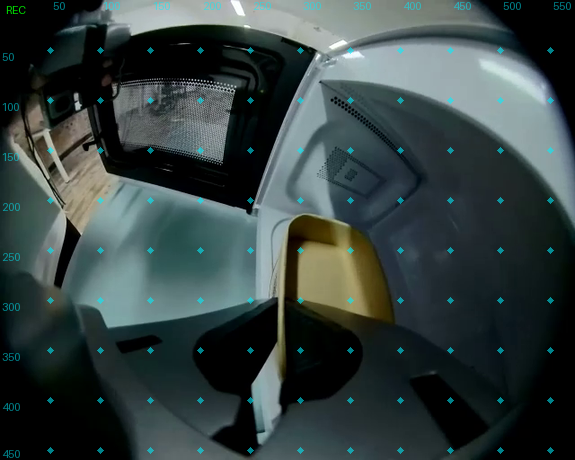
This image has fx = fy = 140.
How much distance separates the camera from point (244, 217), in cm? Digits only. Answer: 26.3
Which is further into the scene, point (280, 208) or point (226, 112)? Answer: point (280, 208)
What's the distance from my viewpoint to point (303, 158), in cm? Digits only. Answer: 16.1
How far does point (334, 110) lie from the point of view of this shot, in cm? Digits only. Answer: 10.8
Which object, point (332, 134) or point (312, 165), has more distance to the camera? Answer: point (312, 165)
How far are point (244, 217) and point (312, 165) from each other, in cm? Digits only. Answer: 16.0
